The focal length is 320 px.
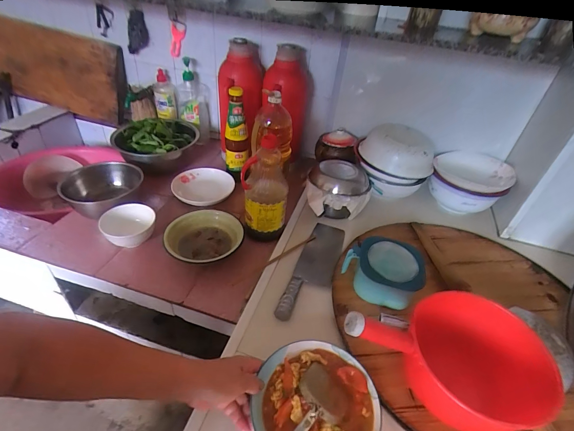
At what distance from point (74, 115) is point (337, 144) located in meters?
1.100

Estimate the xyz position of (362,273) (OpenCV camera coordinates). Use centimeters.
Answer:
(14.6, 11.3, 61.9)

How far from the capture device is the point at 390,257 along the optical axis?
2.136ft

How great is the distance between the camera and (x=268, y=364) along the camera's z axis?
0.504 m

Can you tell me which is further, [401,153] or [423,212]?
[423,212]

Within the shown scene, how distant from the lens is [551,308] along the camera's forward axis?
67.5 centimetres

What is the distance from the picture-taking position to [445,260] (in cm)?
74.6

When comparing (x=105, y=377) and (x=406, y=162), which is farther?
(x=406, y=162)

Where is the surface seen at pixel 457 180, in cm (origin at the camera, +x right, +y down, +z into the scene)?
(43.5, -8.8, 81.3)

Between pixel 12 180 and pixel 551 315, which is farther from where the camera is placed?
pixel 12 180

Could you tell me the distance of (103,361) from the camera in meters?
0.374

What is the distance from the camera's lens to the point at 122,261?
28.33 inches

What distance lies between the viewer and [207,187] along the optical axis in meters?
0.953

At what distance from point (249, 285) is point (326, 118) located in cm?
60.5

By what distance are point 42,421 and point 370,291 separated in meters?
1.234

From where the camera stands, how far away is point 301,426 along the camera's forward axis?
41.7 centimetres

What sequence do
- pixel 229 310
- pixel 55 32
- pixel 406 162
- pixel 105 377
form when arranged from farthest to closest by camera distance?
pixel 55 32
pixel 406 162
pixel 229 310
pixel 105 377

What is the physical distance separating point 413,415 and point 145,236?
63.0 centimetres

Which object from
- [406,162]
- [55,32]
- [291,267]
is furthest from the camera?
[55,32]

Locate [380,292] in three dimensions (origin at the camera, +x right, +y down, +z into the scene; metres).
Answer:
(0.177, 0.146, 0.605)

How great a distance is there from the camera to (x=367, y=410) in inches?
18.14

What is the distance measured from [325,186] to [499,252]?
450 mm

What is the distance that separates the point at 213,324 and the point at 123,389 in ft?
0.851
